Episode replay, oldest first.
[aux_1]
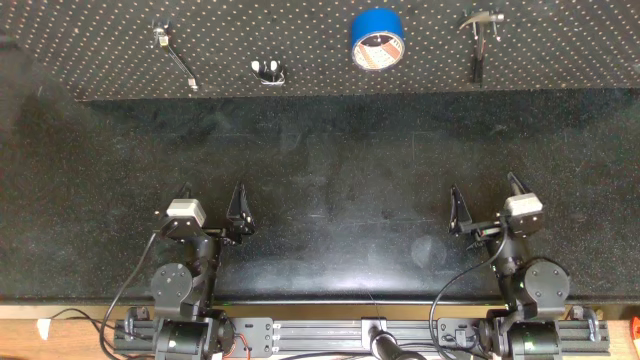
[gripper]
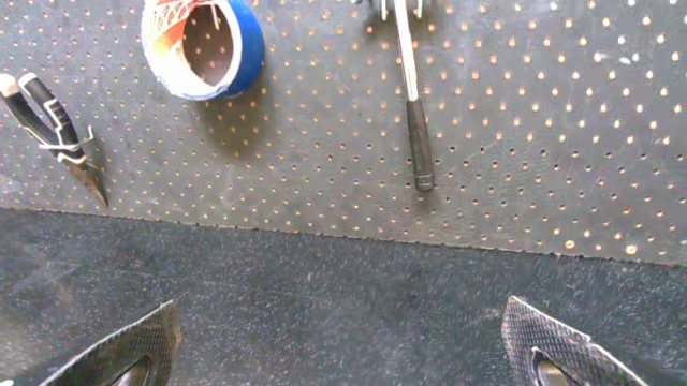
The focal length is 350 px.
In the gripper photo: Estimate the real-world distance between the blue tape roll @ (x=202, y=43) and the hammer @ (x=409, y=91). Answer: 19.6 cm
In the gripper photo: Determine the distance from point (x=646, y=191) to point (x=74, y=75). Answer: 56.6 cm
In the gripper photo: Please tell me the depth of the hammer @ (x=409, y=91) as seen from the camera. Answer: 29.9 cm
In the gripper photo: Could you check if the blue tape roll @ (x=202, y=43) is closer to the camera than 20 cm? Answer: no
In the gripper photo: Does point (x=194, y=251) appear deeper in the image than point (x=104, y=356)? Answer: yes
